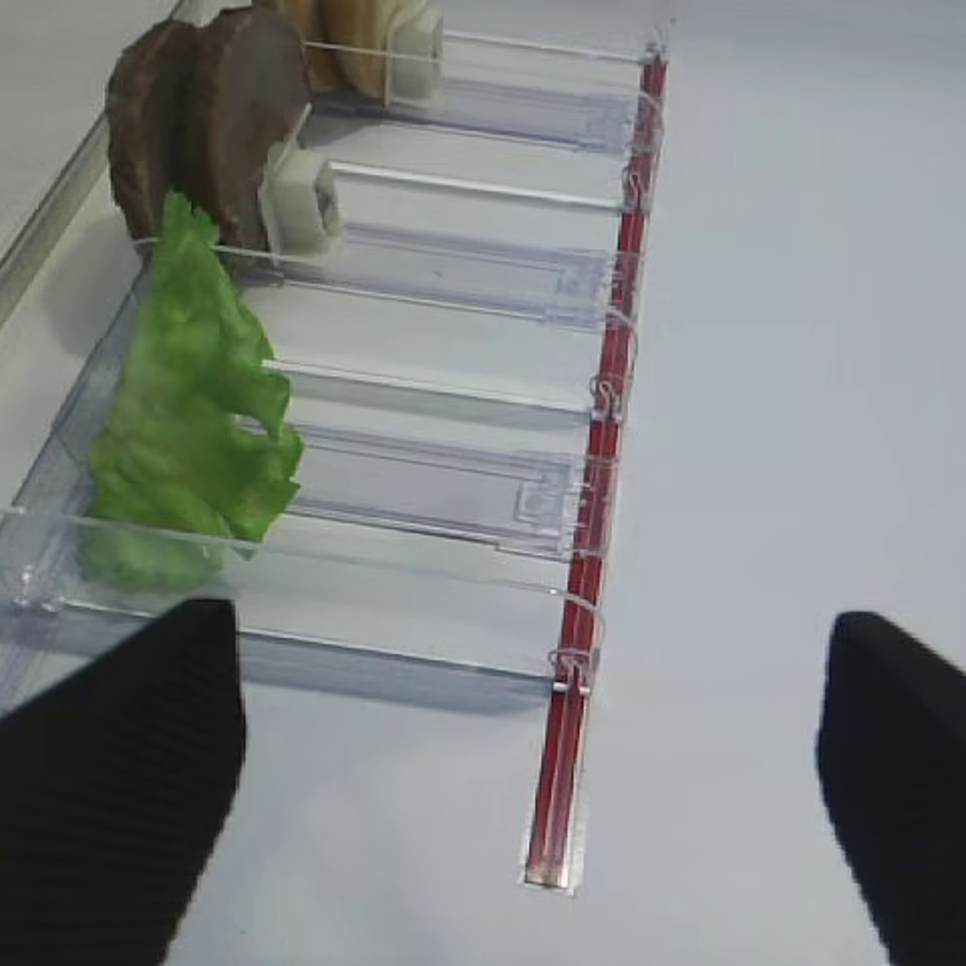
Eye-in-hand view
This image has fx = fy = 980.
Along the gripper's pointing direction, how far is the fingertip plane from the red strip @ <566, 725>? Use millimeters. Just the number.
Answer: 136
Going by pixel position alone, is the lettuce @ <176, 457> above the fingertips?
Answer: yes
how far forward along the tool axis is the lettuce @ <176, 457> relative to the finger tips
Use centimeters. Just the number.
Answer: 15.8
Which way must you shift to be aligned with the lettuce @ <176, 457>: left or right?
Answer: left
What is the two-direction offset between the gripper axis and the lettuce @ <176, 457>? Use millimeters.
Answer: left by 105, down by 37
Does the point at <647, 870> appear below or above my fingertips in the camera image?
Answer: below
